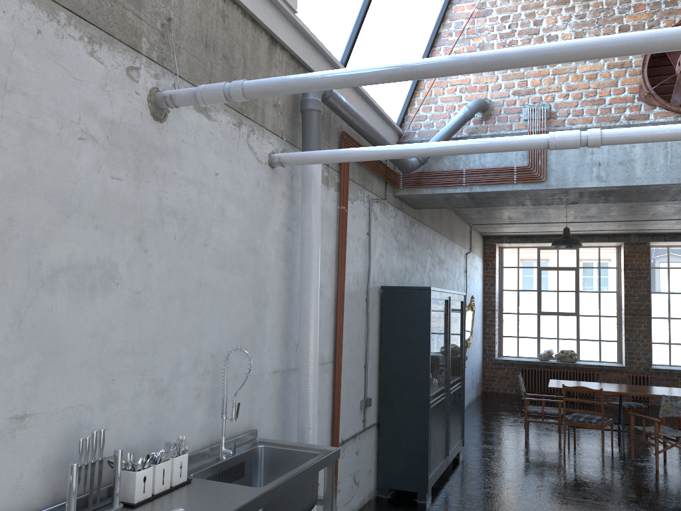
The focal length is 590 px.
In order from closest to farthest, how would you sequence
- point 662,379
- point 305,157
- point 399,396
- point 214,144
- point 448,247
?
point 214,144, point 305,157, point 399,396, point 448,247, point 662,379

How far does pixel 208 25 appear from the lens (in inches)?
138

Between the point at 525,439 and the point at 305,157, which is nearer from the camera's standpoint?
the point at 305,157

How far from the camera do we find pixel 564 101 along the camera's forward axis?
6700 mm

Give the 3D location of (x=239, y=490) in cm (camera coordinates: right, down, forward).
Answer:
(-49, 115, 288)

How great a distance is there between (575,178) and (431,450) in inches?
133

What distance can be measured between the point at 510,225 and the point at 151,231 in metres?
10.9

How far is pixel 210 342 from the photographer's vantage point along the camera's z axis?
352cm

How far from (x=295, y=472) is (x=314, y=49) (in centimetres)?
336

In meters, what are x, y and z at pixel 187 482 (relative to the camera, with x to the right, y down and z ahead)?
(-0.77, 1.15, 2.98)

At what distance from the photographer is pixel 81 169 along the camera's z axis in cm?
259

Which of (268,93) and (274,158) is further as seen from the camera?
(274,158)

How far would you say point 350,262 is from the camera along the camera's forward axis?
19.0ft

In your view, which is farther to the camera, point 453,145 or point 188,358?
point 453,145

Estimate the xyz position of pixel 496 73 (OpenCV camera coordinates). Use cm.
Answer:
(185, -216, 701)

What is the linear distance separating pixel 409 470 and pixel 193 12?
4.99 metres

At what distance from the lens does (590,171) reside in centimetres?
644

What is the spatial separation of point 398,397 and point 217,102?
4389 millimetres

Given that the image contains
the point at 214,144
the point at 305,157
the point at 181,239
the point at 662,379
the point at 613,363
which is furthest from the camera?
the point at 613,363

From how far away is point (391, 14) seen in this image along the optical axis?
240 inches

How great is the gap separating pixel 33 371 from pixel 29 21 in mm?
1391

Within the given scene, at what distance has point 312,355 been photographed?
426 centimetres

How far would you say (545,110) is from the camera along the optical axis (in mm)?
6637
